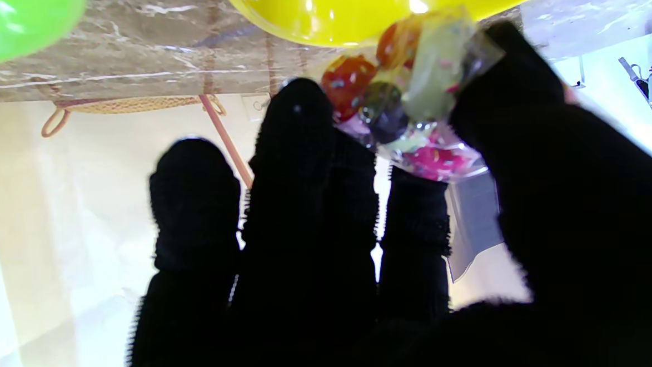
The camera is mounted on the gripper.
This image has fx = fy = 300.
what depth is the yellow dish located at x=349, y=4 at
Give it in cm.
The camera is 14 centimeters from the yellow dish located at x=349, y=4.
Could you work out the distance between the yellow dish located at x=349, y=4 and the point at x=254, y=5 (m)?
Straight line: 0.05 meters.
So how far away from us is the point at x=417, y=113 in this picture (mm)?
82 millimeters from the camera.
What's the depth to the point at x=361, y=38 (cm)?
Somewhere near 15 centimeters.
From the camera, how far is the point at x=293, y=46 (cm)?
Roughly 28 centimeters.
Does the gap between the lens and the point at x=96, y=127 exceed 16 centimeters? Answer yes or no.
Yes.
